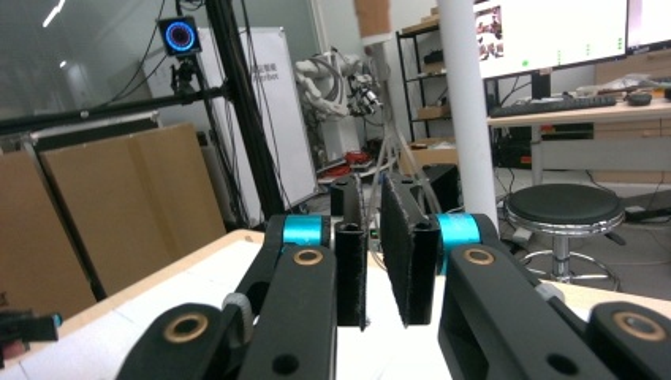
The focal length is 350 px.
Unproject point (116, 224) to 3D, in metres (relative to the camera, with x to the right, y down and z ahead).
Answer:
(-1.157, 0.183, 1.802)

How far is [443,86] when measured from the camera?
10.178 ft

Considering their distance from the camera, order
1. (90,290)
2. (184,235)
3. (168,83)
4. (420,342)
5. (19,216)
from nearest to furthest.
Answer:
(420,342)
(19,216)
(90,290)
(184,235)
(168,83)

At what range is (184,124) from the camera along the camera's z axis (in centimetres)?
208.2

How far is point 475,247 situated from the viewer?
0.234 ft

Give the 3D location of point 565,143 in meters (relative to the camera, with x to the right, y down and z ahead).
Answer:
(1.111, -0.223, 1.656)

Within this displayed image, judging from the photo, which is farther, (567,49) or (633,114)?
(567,49)

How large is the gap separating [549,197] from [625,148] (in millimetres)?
722

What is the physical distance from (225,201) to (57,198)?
879 mm

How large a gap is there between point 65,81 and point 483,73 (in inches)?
99.06

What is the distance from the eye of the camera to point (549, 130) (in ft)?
5.91

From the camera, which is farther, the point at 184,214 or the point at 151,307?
the point at 184,214

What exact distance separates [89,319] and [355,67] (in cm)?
308.9

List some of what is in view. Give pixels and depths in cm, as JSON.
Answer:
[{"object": "white hook stand", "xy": [467, 119], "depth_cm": 20.5}]

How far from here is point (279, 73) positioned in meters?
2.47

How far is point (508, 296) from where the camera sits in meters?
0.06

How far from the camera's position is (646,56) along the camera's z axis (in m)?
1.50

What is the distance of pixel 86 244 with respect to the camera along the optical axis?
1.71 meters
